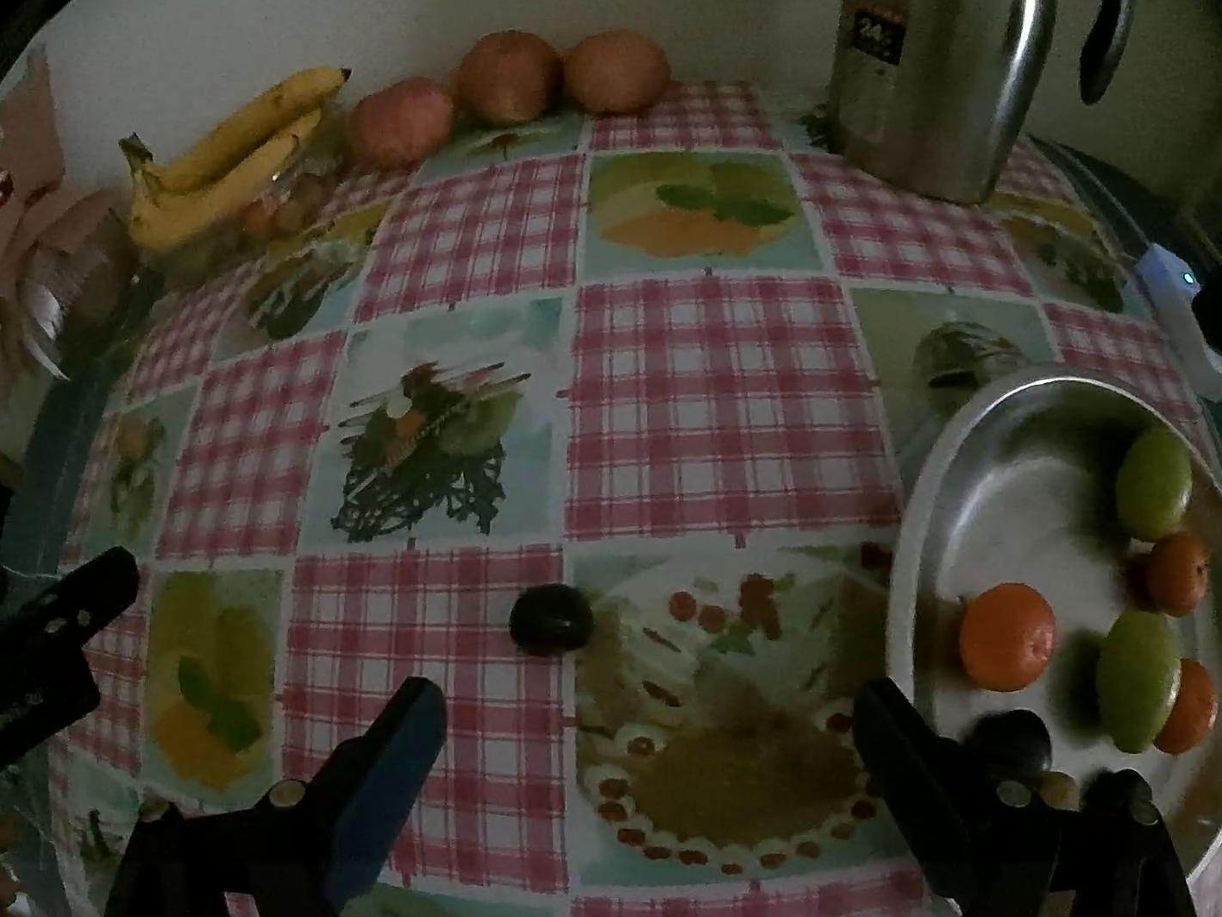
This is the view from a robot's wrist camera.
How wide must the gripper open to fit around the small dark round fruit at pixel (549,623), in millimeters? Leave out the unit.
26
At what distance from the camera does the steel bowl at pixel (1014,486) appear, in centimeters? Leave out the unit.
17.8
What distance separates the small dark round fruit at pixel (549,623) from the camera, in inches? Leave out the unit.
6.3
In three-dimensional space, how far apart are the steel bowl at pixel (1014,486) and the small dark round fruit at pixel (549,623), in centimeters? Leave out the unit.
18.7
